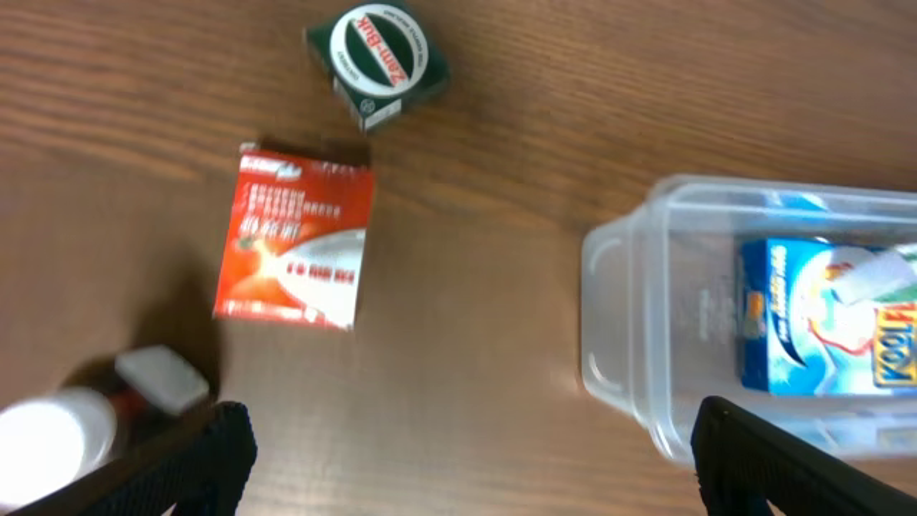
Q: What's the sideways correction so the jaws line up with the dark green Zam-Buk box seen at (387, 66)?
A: left 4.3 cm
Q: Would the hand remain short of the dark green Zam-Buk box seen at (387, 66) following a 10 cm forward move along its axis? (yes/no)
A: yes
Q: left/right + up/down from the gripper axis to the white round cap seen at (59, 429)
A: left 13.0 cm and down 4.3 cm
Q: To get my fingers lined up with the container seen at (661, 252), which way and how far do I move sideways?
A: right 9.2 cm
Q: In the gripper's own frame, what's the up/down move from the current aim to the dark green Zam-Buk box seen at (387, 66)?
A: up 5.4 cm
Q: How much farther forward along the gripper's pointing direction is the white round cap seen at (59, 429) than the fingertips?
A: ~3.9 cm
